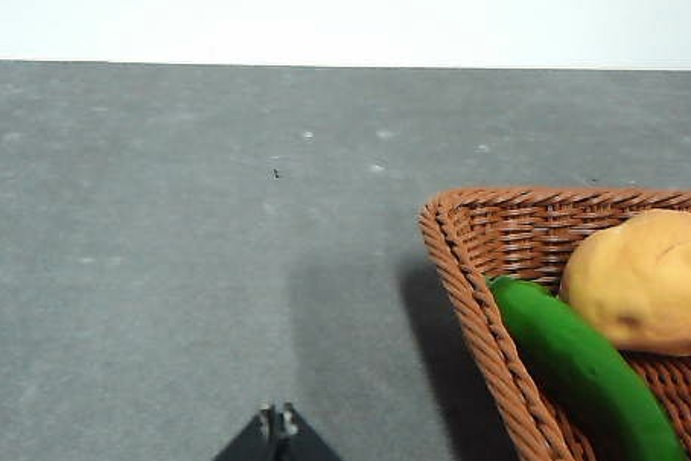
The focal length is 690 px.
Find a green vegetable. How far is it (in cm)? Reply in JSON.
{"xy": [579, 365], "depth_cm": 27.0}
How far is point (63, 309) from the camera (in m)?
0.357
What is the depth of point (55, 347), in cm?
33.2
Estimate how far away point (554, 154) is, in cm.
54.5
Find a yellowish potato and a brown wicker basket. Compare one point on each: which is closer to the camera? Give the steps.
Yellowish potato: pixel (664, 280), depth ~ 28.2 cm
Brown wicker basket: pixel (521, 232), depth ~ 35.0 cm
Compare the depths: 28.2 < 35.0
Closer to the camera: yellowish potato
